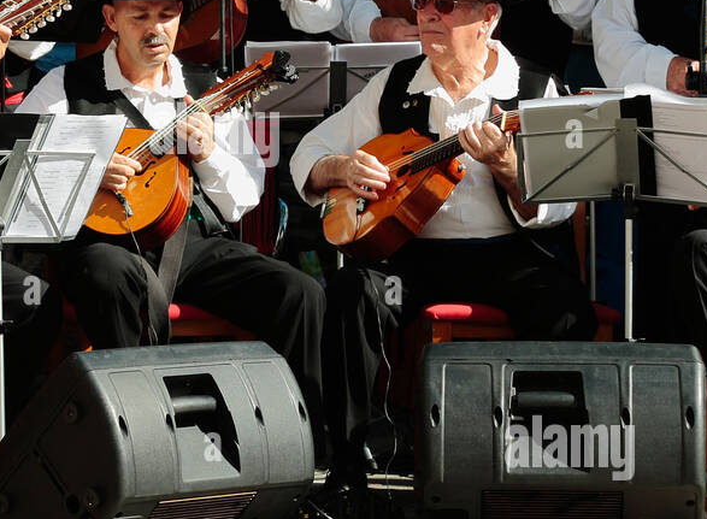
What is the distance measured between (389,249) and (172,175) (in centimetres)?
67

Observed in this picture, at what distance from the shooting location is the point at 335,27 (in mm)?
7545

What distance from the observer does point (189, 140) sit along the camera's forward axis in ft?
20.9

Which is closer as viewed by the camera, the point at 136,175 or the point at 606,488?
the point at 606,488

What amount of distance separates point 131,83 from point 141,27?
0.59ft

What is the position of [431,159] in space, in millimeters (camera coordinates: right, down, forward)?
(225, -289, 6299)

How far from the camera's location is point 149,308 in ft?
20.0

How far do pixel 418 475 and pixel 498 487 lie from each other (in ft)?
0.64

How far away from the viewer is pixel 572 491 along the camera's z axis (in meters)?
5.29

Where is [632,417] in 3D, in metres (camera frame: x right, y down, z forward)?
(0.66, 0.37, 5.24)

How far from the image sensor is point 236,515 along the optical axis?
5269 millimetres

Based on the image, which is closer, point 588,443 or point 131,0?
point 588,443

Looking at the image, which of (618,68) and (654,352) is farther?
(618,68)

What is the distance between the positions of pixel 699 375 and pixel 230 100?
1.84m

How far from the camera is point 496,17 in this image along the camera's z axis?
6.47 meters

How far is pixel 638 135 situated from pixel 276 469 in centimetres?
134

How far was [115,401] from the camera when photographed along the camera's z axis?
495 centimetres

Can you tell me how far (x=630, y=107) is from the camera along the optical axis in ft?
19.0

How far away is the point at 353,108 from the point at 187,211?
2.04ft

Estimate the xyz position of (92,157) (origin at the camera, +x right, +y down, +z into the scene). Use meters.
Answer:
(-0.70, -0.27, 5.81)

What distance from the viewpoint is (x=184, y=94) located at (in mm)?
6578
